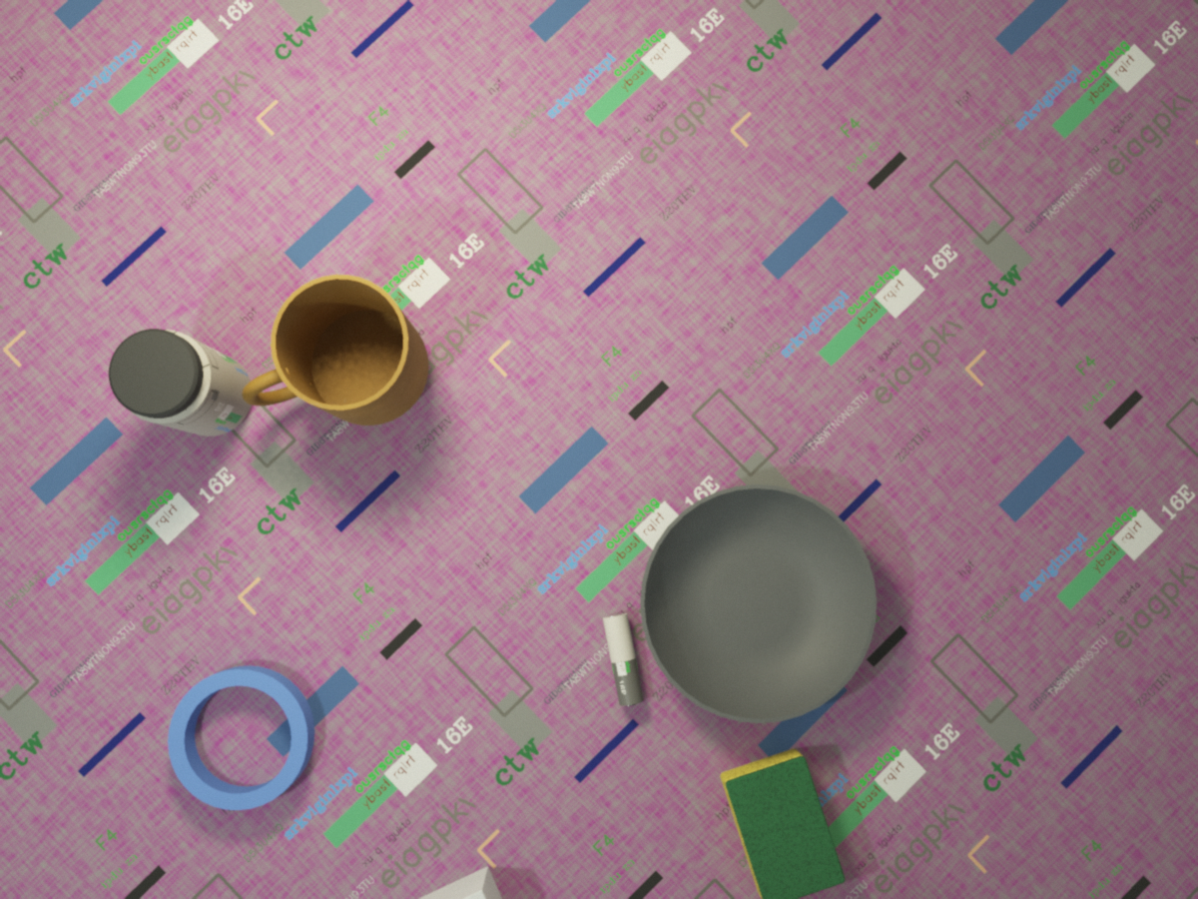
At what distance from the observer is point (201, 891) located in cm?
85.9

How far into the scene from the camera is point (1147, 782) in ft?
2.890

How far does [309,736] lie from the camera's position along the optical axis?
852 millimetres

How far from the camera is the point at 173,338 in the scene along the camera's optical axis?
2.485 feet

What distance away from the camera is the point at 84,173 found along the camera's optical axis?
2.932 ft

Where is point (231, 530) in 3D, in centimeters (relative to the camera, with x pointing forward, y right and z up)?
(87.8, -27.3, -6.0)

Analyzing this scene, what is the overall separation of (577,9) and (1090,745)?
679mm

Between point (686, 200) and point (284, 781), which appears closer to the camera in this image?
point (284, 781)

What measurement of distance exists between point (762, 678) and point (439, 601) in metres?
0.245

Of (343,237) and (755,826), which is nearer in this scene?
(755,826)

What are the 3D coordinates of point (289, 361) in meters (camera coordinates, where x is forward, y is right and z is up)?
(0.809, -0.212, 0.060)

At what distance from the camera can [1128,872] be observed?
87.6cm

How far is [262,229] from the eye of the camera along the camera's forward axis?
89.4 cm

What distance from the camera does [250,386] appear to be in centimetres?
79.1

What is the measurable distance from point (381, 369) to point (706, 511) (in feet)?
0.865

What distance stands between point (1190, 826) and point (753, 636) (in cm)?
35.5
